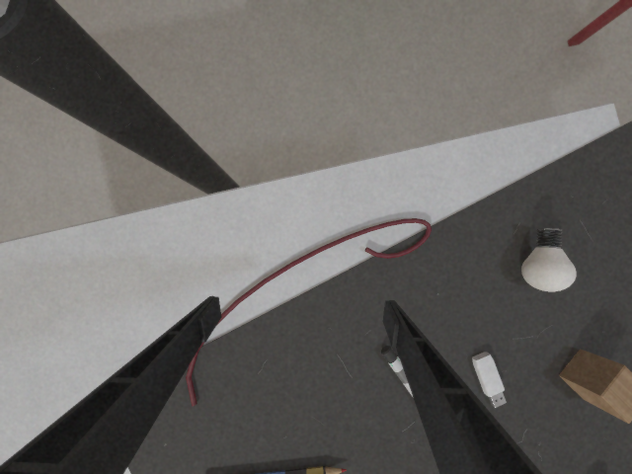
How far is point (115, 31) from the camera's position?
1050 millimetres

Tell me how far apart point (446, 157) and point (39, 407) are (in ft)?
1.380

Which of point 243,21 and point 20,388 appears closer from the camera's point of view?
point 20,388

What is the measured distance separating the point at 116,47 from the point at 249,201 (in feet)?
4.612

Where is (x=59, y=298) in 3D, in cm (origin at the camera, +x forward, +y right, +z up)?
(20.4, -21.8, -5.3)

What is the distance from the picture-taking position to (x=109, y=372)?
0.671 ft

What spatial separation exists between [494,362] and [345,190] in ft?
0.683

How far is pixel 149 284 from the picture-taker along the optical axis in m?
0.210

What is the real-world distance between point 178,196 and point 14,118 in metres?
0.742

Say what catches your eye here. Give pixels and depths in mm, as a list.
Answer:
- block [600,383]: 202 mm
- plug [489,378]: 217 mm
- bulb [548,263]: 203 mm

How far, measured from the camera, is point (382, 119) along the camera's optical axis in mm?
1116

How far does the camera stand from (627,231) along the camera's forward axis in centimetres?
24.1

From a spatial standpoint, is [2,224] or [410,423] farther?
[2,224]

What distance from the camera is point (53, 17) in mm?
214

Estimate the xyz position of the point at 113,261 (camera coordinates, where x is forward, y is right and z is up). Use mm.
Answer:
(208, -176, -21)

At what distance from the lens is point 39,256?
20.5cm

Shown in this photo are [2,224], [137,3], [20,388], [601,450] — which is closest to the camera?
[20,388]

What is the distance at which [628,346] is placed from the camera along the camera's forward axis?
9.27 inches
